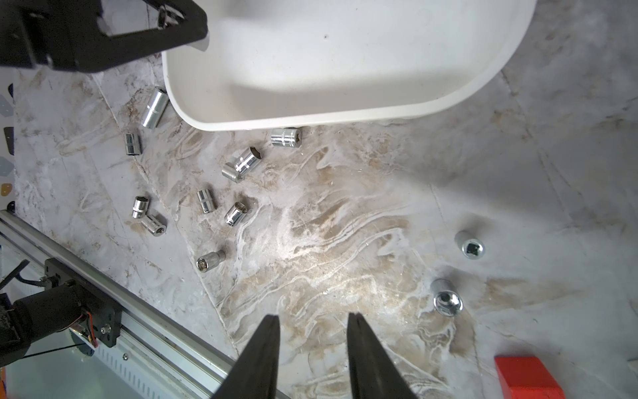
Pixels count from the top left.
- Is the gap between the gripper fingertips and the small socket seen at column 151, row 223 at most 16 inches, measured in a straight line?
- yes
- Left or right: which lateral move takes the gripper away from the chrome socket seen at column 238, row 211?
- right
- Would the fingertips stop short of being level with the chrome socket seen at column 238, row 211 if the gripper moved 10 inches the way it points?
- no
